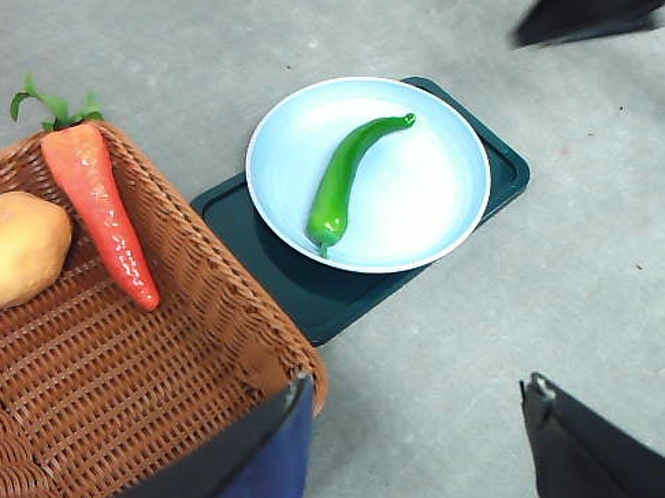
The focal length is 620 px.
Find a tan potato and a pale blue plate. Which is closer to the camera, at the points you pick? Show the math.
Tan potato: at (15, 251), depth: about 40.0 cm
Pale blue plate: at (424, 201), depth: about 53.8 cm
Depths: 40.0 < 53.8
Closer: tan potato
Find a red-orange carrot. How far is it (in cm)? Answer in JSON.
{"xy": [103, 210], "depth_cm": 43.2}
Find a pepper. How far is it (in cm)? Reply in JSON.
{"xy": [349, 177], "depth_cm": 51.4}
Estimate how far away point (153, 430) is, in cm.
40.8
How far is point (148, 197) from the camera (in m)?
0.444
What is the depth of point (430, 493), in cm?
41.7
